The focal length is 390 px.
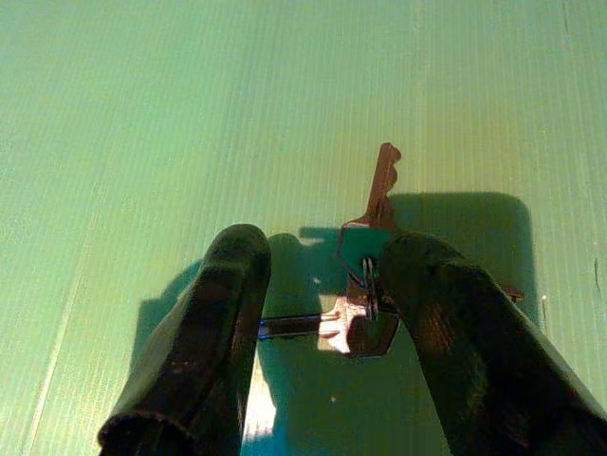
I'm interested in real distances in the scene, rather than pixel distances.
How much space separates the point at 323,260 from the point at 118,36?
0.14 metres

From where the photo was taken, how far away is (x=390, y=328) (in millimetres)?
109

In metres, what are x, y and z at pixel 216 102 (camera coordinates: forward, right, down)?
(0.151, -0.034, -0.048)

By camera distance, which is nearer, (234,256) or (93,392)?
(234,256)

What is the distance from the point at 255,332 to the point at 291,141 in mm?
77

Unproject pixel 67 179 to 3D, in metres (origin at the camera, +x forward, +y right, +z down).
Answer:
(0.151, -0.093, -0.018)

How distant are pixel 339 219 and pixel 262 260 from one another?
0.04m

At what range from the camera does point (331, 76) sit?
14.7 centimetres

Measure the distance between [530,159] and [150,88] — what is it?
0.14 m

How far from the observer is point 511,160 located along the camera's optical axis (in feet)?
0.41

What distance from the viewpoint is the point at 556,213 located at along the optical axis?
117 millimetres

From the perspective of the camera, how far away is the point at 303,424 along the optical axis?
0.11 meters

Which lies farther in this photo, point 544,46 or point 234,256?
point 544,46

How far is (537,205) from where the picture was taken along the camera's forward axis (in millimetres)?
119

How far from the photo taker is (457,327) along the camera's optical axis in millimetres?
67

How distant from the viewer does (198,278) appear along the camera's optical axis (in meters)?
0.07

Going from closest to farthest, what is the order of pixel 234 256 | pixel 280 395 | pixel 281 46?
1. pixel 234 256
2. pixel 280 395
3. pixel 281 46

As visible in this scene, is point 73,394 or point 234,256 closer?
point 234,256

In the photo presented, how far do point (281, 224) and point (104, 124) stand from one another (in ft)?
0.29

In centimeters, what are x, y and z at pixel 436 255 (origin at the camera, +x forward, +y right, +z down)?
(8.3, 2.9, 0.7)

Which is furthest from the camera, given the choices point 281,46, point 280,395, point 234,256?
point 281,46

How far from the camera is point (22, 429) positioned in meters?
0.12
